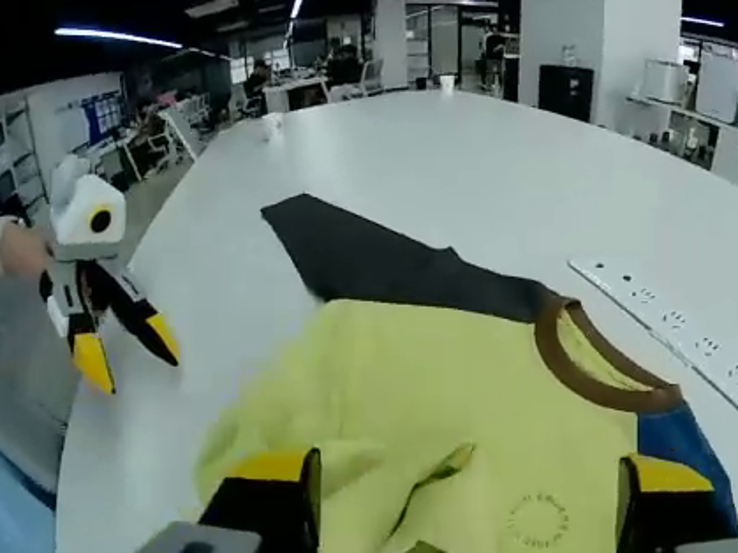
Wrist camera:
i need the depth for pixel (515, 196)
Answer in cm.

50.7 centimeters

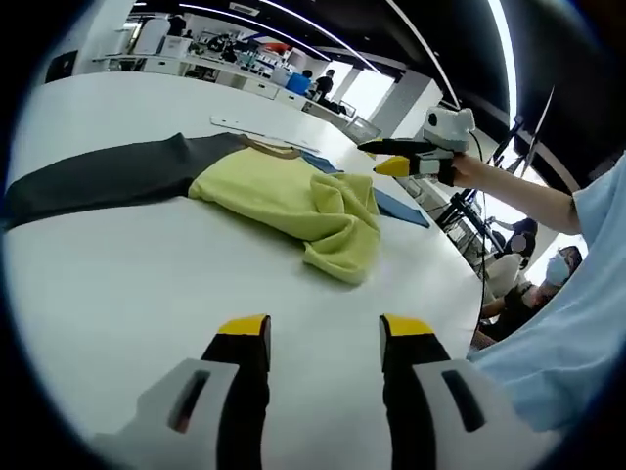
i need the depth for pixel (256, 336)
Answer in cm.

8.2 centimeters

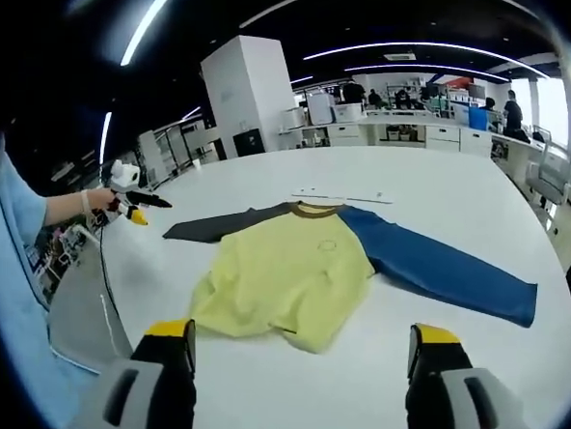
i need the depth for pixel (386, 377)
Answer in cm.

14.3 centimeters

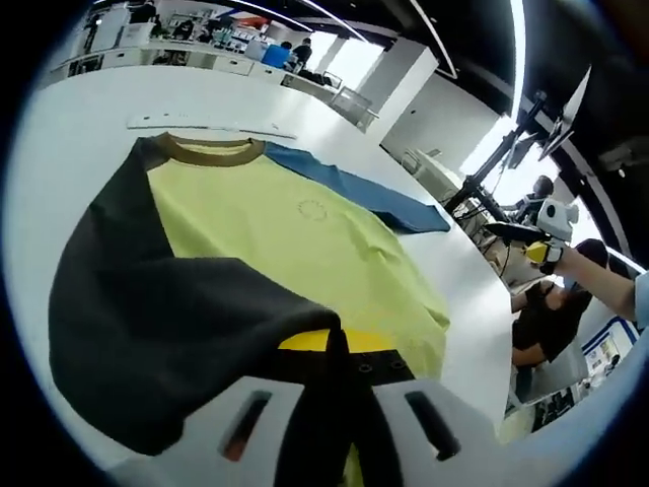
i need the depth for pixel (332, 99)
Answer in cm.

237.9 centimeters

